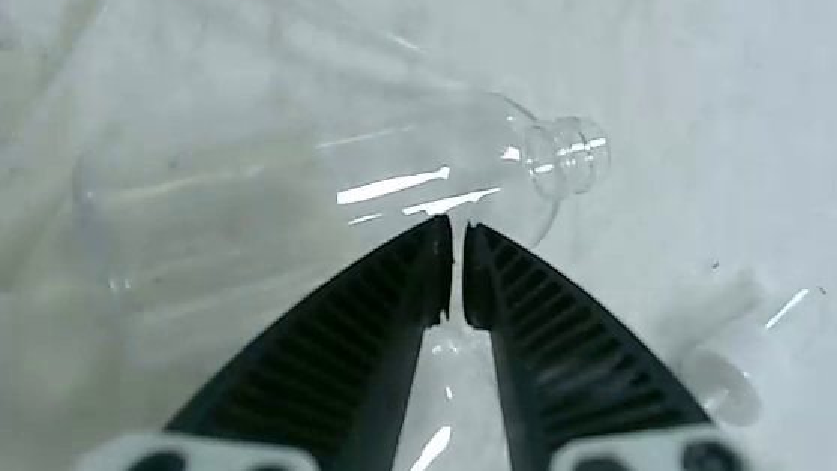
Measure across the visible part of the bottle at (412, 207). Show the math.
Real span ≈ 13.8 cm
Edges: (91, 263), (604, 174)
Span in pixels = √((604 - 91)² + (263 - 174)²) = 521 px
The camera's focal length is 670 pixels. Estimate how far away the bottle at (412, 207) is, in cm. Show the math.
Distance = focal length · real span / span in pixels = 670 · 13.8 / 521 = 17.7 cm
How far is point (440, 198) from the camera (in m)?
0.187
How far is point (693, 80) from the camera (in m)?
0.237
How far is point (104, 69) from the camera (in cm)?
16.5
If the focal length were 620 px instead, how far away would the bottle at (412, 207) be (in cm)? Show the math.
Distance = focal length · real span / span in pixels = 620 · 13.8 / 521 = 16.4 cm
